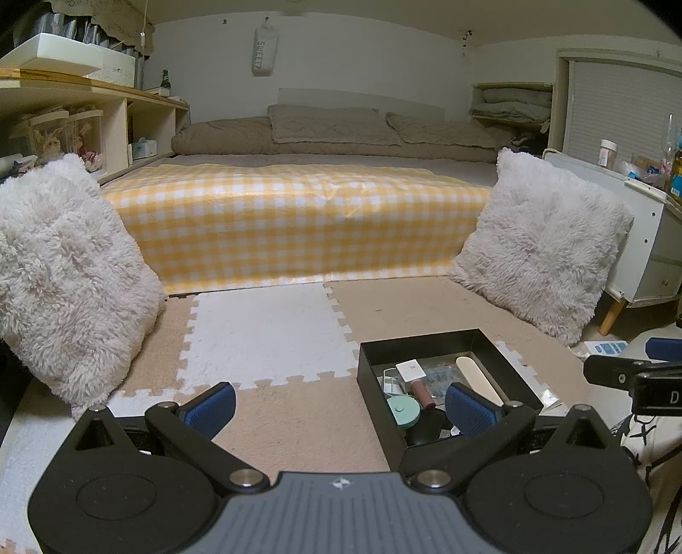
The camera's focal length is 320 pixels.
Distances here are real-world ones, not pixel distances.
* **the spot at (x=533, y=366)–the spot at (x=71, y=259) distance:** 779 mm.
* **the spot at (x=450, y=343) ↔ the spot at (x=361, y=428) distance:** 194 mm.
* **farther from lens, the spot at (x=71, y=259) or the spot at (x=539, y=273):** The spot at (x=539, y=273).
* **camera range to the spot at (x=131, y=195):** 509 mm.
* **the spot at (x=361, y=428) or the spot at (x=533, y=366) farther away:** The spot at (x=533, y=366).
